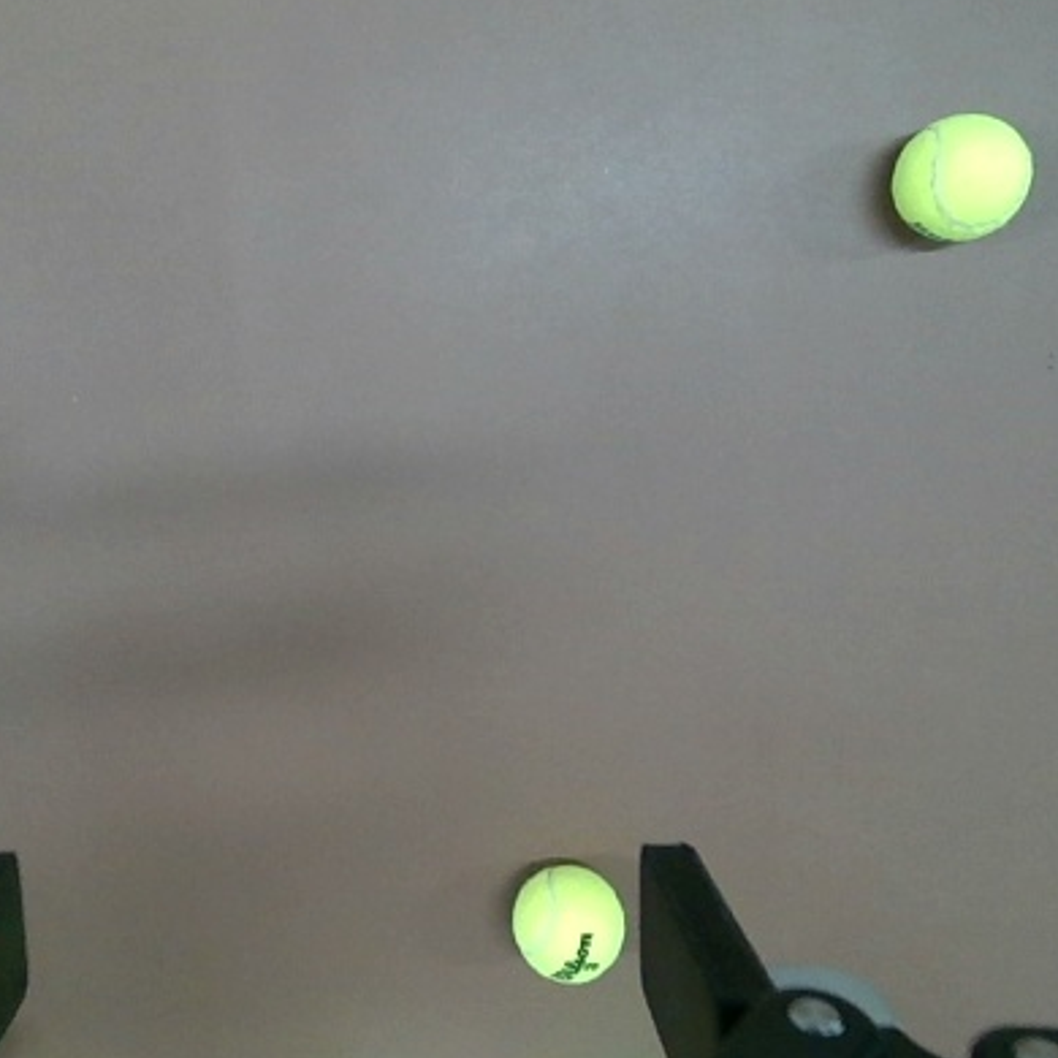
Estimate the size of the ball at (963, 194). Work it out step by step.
True size: about 6.5 cm
Opposite edges: (963, 115), (963, 240)
Size in pixels = 240 - 115 = 125 px
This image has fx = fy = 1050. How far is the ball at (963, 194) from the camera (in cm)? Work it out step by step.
Depth = focal length * true size / size in pixels = 1050 * 6.5 / 125 = 54.6 cm
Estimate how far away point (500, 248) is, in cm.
61.7
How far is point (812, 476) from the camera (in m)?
0.632
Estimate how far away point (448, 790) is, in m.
0.677
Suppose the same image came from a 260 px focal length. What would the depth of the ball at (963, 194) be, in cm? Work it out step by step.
Depth = focal length * true size / size in pixels = 260 * 6.5 / 125 = 13.5 cm
